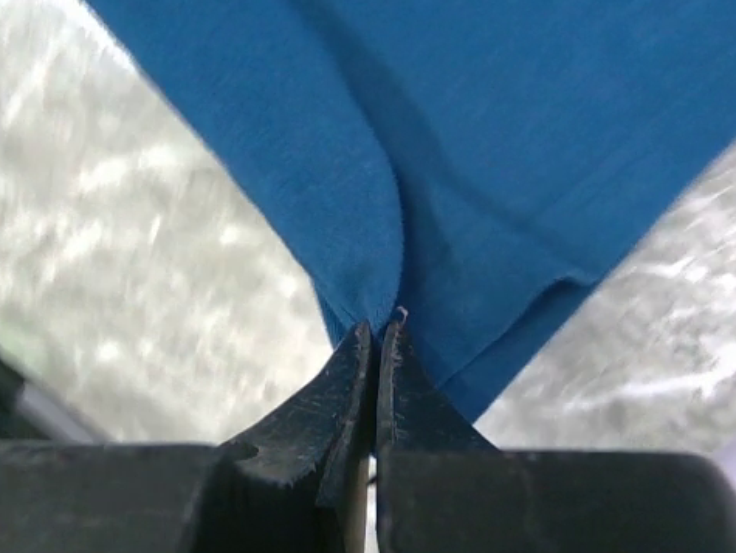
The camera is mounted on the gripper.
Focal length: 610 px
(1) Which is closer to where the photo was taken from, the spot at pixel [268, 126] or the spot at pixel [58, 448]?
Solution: spot at pixel [58, 448]
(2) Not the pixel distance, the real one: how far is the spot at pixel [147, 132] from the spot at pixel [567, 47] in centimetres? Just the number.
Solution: 15.9
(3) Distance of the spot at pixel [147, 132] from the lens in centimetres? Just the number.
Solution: 23.3
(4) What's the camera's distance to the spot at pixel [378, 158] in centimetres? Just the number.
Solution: 21.4
